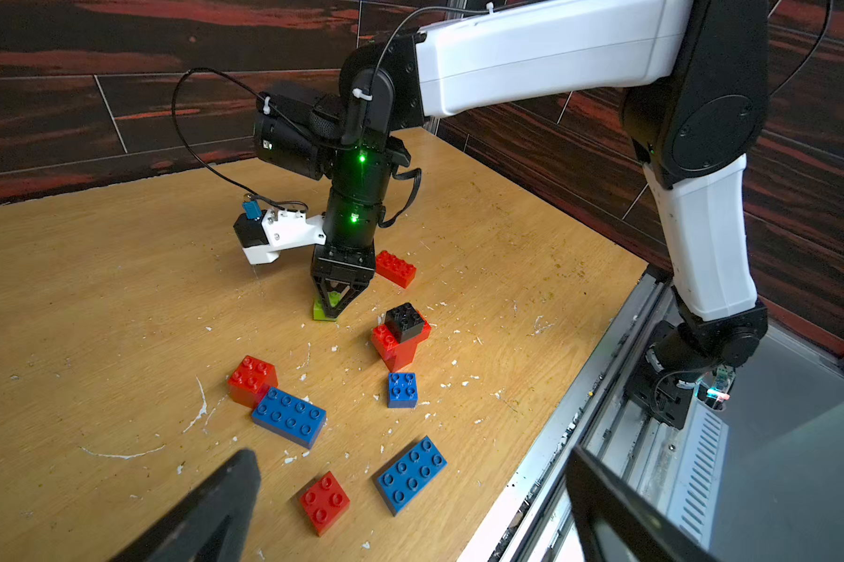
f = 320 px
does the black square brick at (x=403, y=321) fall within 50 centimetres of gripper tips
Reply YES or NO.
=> YES
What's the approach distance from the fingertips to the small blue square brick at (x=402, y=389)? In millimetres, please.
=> I'd say 199 millimetres.
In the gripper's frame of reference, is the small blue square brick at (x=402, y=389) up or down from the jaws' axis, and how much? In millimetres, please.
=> It's 168 millimetres down in the gripper's frame.
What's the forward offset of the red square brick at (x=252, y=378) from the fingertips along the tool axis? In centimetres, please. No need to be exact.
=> 17 centimetres in the pointing direction.
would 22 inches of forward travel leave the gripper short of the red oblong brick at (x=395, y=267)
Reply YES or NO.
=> NO
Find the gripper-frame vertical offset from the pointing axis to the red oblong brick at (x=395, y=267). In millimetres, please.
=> In the gripper's frame, the vertical correction needed to align with the red oblong brick at (x=395, y=267) is 108 millimetres down.
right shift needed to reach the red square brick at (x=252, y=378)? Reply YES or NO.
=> NO
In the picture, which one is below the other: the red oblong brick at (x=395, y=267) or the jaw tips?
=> In the picture, the jaw tips are below the red oblong brick at (x=395, y=267).
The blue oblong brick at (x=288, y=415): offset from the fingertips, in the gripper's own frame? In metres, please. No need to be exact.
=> You'd move 0.11 metres to the left, 0.16 metres down and 0.16 metres forward.
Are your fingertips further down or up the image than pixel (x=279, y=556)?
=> The fingertips are further up in the image.
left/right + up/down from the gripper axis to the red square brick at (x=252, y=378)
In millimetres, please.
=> The sideways and vertical offset from the gripper's axis to the red square brick at (x=252, y=378) is 147 millimetres to the left and 127 millimetres down.
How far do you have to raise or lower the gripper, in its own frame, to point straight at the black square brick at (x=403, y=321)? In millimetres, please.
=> You'd move 99 millimetres down.
